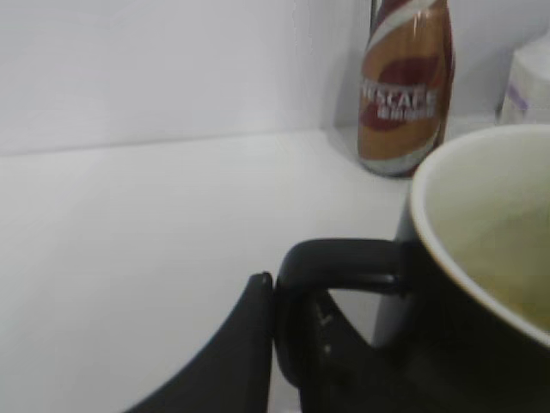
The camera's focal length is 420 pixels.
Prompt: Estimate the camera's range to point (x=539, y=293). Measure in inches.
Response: Roughly 5.5 inches

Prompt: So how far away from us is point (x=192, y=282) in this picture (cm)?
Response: Roughly 21.3 centimetres

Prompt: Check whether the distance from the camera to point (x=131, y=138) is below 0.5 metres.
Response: Yes

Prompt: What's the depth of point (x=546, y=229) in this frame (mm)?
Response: Roughly 131 millimetres

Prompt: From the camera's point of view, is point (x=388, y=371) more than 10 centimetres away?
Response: No

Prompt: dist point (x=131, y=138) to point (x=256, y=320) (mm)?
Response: Roughly 289 millimetres

